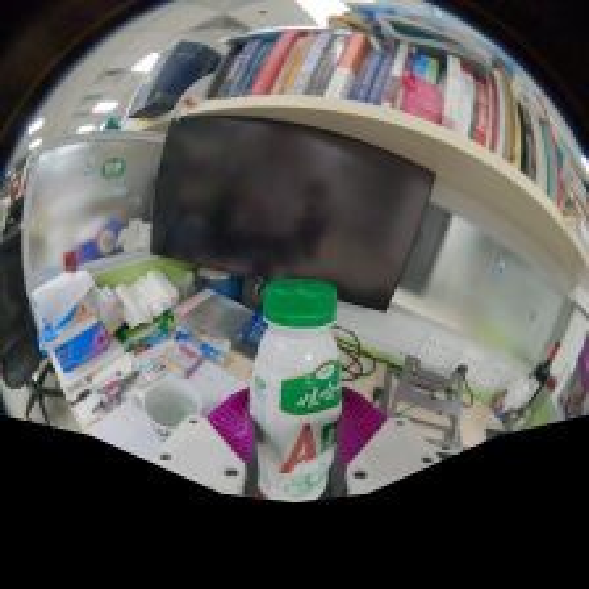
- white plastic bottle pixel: (298,395)
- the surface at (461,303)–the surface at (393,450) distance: 21.2 in.
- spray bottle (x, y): No spray bottle in this image.
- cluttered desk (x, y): (159,356)
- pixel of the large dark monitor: (290,198)
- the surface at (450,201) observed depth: 15.6 in.
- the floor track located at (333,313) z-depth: Can't see any floor track.
